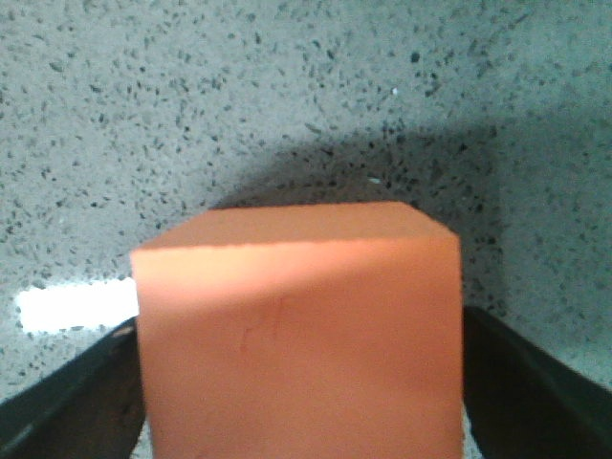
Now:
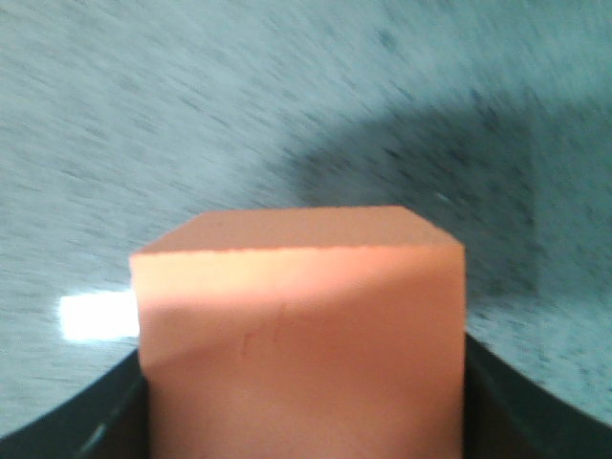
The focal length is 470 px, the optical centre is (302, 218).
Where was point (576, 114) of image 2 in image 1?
[526, 73]
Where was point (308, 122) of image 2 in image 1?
[200, 88]
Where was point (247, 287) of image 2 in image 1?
moved
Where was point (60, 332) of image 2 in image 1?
out of view
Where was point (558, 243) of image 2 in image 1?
[508, 231]
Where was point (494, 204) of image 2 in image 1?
[431, 185]
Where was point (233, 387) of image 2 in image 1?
moved
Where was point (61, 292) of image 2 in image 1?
out of view
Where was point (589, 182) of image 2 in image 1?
[543, 156]
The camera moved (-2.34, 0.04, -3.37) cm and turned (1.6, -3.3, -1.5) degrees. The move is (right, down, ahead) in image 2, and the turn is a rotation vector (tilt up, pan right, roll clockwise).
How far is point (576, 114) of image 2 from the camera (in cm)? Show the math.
Match in image 1: (526, 73)
Lens distortion: small
Without the rotation = (526, 73) rotated by (-1.6, 3.3, 1.5) degrees = (562, 90)
Disparity in y = 90 - 114 = -24 px
Pixels from centre = 90 - 218 = -128 px
Depth = (focal length × move down - pixels from centre × move ahead) / disparity = (470 × 0.04 - (-128) × (-3.37)) / (-24) = (18.8 - 431.36) / (-24) = -412.56 / (-24) = 17.2 cm
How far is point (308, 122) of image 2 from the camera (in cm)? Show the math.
Match in image 1: (200, 88)
Lens distortion: small
Without the rotation = (200, 88) rotated by (-1.6, 3.3, 1.5) degrees = (232, 101)
Disparity in x = 232 - 308 = -76 px
Pixels from centre = 232 - 302 = -70 px
Depth = (focal length × move right - pixels from centre × move ahead) / disparity = (470 × (-2.34) - (-70) × (-3.37)) / (-76) = (-1099.8 - 235.9) / (-76) = -1335.7 / (-76) = 17.6 cm
